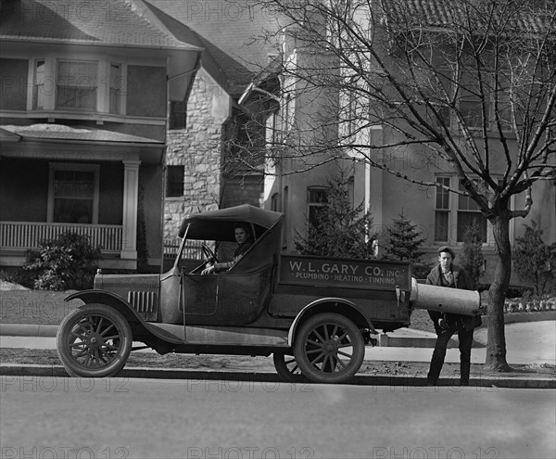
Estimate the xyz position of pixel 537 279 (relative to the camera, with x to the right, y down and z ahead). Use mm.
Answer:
(6715, 1293, 20453)

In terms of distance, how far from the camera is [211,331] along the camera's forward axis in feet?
28.1

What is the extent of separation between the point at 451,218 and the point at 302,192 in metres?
4.40

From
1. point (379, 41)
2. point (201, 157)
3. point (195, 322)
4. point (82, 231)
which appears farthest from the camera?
point (201, 157)

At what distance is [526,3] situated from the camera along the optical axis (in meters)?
11.2

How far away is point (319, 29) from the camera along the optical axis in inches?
466

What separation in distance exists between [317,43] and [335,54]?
30cm

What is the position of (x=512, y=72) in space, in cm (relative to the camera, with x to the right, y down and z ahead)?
(330, -220, 1113)

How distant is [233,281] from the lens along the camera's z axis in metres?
8.71

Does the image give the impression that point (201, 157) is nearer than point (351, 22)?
No

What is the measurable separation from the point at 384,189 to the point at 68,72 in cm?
921

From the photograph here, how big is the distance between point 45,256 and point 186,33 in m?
19.6

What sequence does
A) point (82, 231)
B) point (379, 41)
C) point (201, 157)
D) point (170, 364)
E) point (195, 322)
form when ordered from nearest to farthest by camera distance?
point (195, 322), point (170, 364), point (379, 41), point (82, 231), point (201, 157)

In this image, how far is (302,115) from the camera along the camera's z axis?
19531 mm

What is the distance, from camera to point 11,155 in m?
21.1

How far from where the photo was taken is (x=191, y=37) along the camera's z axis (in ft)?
118

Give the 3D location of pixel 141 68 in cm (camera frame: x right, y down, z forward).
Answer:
(-385, -454, 2228)

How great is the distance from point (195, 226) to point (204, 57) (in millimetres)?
28367

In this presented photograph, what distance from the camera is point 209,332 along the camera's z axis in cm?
857

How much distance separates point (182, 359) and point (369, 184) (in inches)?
447

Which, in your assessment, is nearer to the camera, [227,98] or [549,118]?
[549,118]

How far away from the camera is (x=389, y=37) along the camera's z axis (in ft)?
39.2

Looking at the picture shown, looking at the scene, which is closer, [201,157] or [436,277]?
[436,277]
